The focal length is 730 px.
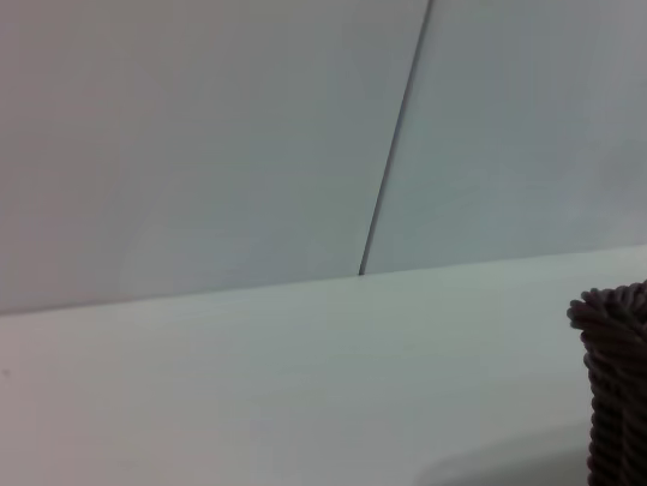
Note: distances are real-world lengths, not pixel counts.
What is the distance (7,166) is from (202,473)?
18.8 centimetres

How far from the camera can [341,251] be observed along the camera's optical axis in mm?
541

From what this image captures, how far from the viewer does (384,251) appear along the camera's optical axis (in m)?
0.56

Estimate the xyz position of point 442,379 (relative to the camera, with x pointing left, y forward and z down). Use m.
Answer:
(-0.076, 0.471, 0.088)

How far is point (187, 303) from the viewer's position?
0.48 metres

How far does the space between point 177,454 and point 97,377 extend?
7.2 cm

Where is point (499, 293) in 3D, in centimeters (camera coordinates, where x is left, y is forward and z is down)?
(-14.8, 61.8, 4.2)

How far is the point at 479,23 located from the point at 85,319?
1.078ft

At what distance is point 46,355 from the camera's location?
1.334 feet

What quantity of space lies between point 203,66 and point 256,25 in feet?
0.13

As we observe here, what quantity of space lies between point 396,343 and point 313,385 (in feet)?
0.28

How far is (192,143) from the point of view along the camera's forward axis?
43.3 centimetres

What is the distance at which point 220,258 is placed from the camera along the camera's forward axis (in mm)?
487

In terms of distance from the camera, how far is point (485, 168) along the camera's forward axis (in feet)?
1.92

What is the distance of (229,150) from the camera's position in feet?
1.47

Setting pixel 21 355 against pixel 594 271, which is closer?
pixel 21 355

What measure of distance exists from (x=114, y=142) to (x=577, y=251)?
49.8 cm

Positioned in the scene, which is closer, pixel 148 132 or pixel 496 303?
pixel 148 132

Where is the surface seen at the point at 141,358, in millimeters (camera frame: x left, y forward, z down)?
(105, 423, 67)

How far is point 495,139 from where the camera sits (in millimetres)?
575
